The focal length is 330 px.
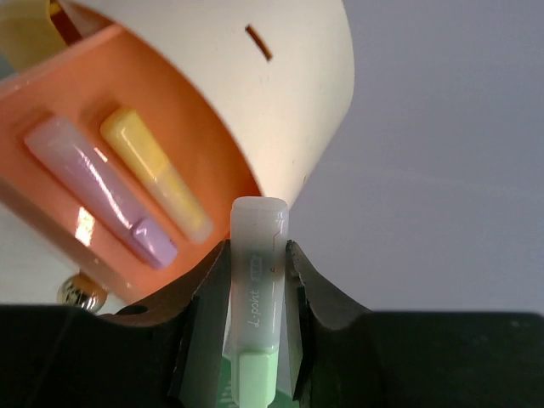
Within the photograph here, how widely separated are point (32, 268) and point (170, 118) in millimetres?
241

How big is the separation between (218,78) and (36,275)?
30.2 centimetres

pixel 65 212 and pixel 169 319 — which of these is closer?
pixel 169 319

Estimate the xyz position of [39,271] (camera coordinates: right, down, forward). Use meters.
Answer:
(-0.239, 0.064, 0.337)

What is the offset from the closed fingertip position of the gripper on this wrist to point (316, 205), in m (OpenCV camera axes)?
(0.087, -0.023, 0.458)

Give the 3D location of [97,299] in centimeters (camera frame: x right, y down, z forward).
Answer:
(-9.1, 4.7, 17.1)

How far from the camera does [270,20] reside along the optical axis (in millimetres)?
197

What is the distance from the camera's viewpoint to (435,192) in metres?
0.50

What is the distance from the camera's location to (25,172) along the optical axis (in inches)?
6.15

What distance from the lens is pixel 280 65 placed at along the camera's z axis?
0.20 m

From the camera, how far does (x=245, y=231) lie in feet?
0.47

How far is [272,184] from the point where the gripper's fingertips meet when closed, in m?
0.07

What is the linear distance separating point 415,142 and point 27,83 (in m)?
0.51

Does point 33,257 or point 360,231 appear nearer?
point 33,257

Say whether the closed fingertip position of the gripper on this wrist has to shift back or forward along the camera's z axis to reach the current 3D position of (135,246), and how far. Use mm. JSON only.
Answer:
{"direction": "forward", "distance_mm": 60}

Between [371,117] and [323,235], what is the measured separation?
220mm

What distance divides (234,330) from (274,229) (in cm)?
5.1

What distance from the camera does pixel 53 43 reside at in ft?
0.57

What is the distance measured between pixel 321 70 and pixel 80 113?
158mm

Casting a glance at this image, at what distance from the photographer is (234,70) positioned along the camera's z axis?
0.579ft

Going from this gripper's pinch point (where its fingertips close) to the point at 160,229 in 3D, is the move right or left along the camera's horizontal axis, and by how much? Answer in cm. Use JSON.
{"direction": "left", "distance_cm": 6.8}

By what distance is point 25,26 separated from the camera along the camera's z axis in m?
0.17

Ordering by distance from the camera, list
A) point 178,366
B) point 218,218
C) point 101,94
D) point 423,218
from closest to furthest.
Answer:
point 178,366 → point 101,94 → point 218,218 → point 423,218

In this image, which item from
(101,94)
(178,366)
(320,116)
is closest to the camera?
(178,366)

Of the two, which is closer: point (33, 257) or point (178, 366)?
point (178, 366)

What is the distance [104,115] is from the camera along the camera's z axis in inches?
7.18

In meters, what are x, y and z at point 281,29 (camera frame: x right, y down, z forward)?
(0.006, -0.110, 0.202)
